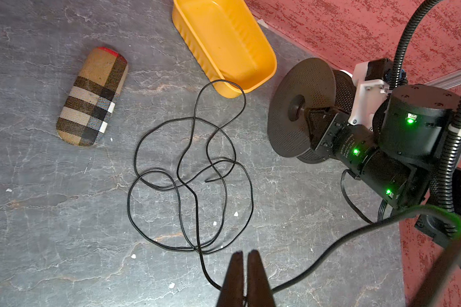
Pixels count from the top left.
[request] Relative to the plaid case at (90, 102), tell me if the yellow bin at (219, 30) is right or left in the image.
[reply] right
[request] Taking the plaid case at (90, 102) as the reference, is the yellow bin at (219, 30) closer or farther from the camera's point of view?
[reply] farther
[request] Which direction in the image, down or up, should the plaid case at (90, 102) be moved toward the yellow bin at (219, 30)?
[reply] up
